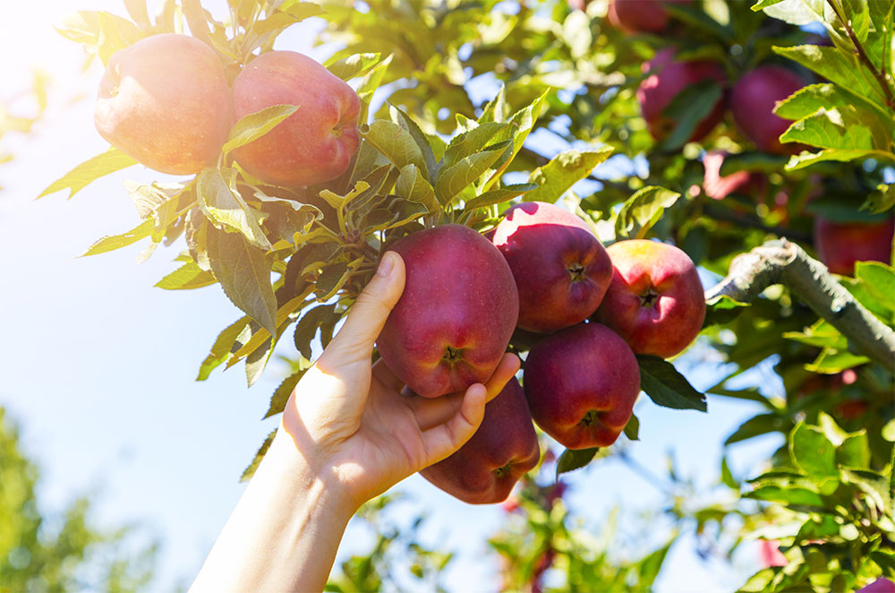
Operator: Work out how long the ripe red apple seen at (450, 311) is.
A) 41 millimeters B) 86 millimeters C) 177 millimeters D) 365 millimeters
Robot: B
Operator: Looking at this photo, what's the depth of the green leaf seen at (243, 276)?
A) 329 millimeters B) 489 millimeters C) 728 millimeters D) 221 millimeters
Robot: B
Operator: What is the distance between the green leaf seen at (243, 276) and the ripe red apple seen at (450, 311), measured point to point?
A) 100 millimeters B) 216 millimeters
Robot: A
